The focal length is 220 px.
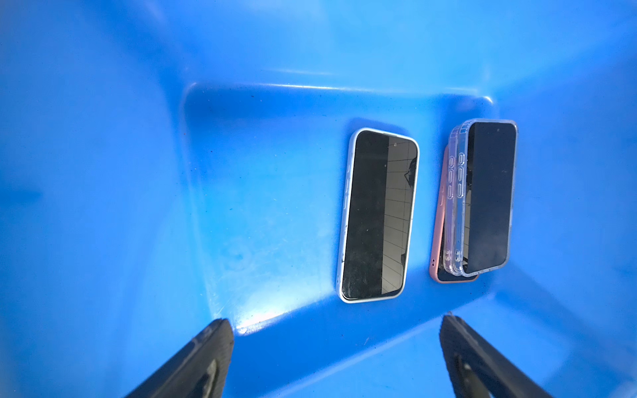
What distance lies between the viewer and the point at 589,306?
217 millimetres

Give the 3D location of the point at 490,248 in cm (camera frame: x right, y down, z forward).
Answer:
(17.8, 5.1, 24.3)

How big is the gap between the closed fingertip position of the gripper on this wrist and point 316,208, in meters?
0.11

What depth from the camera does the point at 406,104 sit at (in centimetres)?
22.3

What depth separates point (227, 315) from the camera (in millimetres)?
177

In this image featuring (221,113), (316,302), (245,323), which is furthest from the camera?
(316,302)

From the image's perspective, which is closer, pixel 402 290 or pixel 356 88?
pixel 356 88

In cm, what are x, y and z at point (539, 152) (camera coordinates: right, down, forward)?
(22.6, -4.6, 23.8)

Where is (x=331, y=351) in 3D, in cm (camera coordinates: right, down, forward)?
(0.5, 13.8, 21.6)

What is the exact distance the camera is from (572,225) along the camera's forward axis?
0.22 meters

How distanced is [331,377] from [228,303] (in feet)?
0.40

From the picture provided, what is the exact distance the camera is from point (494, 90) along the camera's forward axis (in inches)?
10.02

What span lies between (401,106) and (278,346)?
0.24 metres

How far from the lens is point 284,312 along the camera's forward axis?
0.638 feet

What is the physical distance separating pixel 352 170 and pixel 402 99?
8.7cm

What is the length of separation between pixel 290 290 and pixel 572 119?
0.31 metres

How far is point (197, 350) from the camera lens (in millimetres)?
75

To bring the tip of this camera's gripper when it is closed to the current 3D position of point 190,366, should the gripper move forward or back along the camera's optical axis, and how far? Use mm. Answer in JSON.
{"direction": "back", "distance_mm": 26}

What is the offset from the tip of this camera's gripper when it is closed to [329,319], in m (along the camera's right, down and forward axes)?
(0.002, 0.056, 0.116)

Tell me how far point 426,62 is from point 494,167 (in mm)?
127

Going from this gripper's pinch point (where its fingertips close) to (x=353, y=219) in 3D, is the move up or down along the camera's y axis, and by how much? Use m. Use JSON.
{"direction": "up", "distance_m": 0.032}

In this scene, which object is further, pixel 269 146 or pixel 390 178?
pixel 390 178

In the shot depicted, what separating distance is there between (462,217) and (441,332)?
0.17 m

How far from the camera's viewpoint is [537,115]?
23.6 cm

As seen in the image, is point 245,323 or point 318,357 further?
point 318,357

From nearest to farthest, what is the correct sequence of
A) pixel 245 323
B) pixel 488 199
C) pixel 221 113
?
pixel 221 113 → pixel 245 323 → pixel 488 199

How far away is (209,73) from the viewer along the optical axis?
15.3cm
